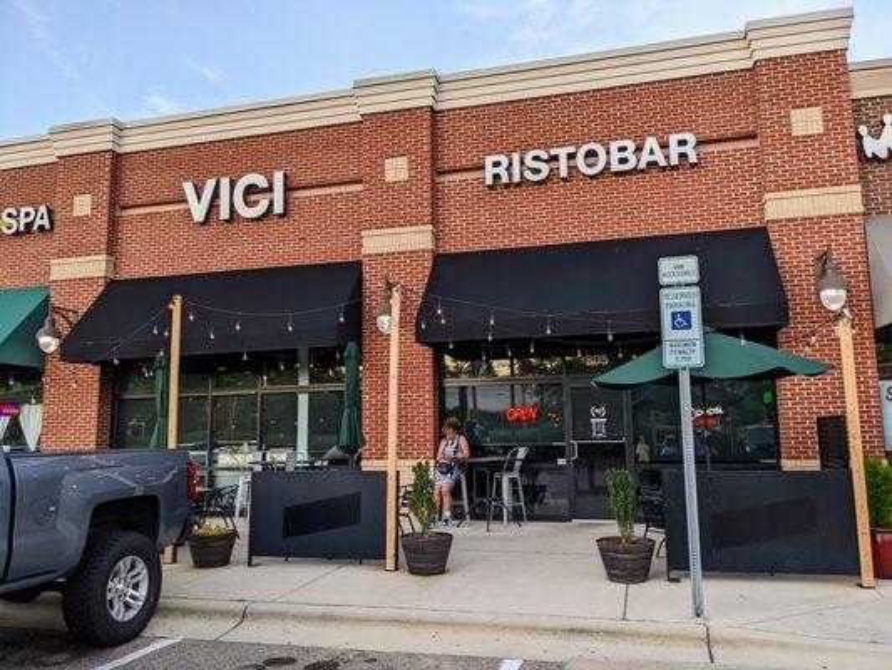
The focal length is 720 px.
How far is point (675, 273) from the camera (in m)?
6.074
